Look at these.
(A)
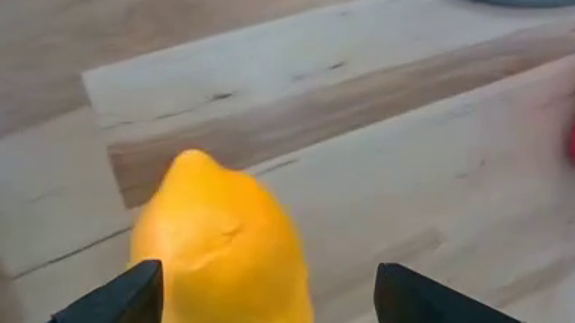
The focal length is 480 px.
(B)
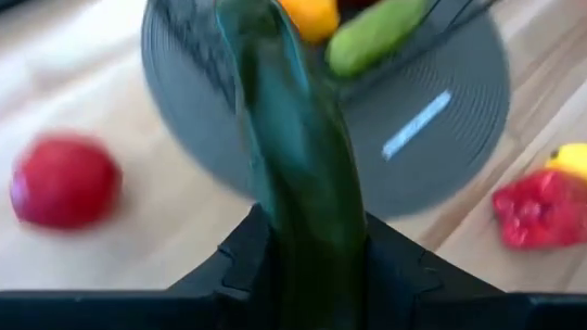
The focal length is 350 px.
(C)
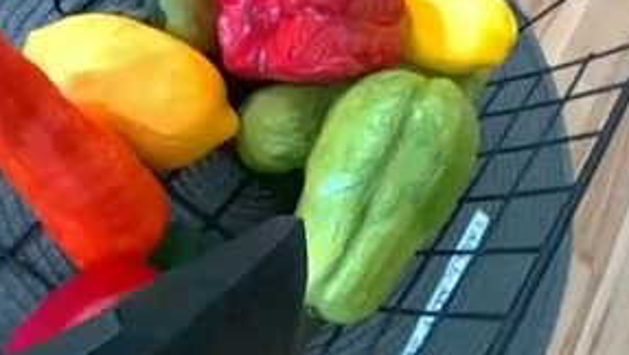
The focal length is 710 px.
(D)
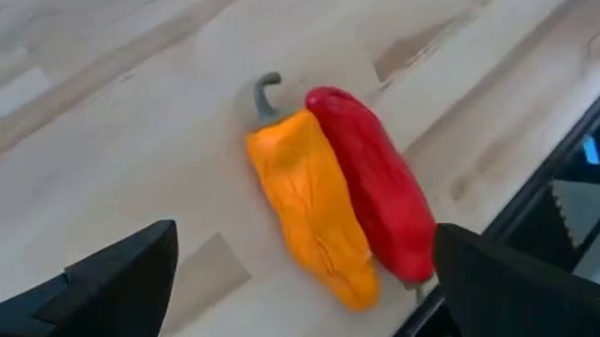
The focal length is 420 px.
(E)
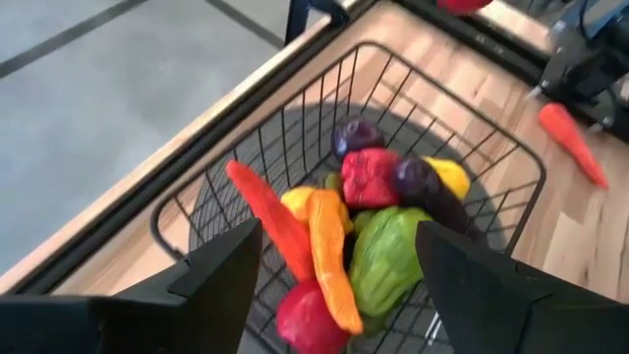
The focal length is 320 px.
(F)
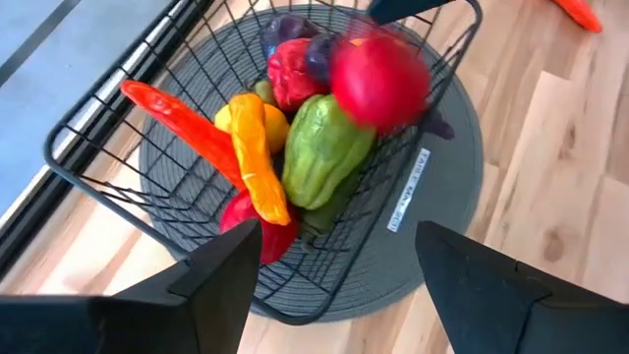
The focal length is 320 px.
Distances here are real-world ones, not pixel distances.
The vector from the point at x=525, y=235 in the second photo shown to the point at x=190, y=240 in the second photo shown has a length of 27 centimetres.
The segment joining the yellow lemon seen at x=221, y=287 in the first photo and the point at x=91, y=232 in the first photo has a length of 5 centimetres.
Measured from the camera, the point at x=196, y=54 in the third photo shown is 29 centimetres away.
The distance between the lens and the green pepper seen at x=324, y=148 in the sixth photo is 25 centimetres.
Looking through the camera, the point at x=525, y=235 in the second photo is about 28 centimetres away.
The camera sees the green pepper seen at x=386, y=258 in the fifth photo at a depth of 27 centimetres.
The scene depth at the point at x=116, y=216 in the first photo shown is 14 centimetres.
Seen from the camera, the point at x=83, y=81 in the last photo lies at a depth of 143 centimetres.
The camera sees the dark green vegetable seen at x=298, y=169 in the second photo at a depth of 8 centimetres.
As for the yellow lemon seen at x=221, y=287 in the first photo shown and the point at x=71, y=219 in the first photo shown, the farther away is the point at x=71, y=219 in the first photo shown.
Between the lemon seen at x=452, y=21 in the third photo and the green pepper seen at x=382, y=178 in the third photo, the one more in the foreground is the green pepper.
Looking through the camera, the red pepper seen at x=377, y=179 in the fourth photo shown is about 21 centimetres away.
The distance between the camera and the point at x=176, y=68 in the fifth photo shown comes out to 154 centimetres.
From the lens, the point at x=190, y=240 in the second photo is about 27 centimetres away.
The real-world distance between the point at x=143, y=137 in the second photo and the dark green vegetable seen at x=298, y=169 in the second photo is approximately 25 centimetres.
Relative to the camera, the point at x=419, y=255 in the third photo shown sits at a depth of 36 centimetres.
